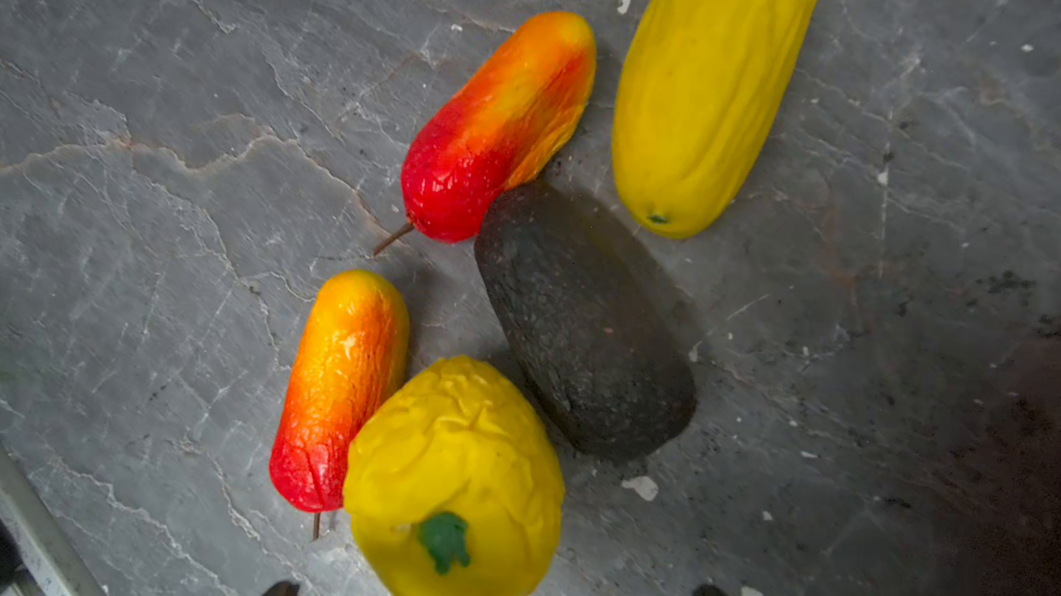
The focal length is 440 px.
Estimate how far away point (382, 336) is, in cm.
15.3
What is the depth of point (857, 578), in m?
0.154
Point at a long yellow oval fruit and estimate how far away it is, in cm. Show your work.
Location: (720, 34)
Endpoints: (628, 54), (776, 112)
Apparent span = sqrt((776 - 628)^2 + (112 - 54)^2) = 159 px
Actual span ≈ 4.9 cm
Distance from the camera = focal length * actual span / apparent span = 440 * 4.9 / 159 = 13.6 cm
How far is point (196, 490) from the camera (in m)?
0.181
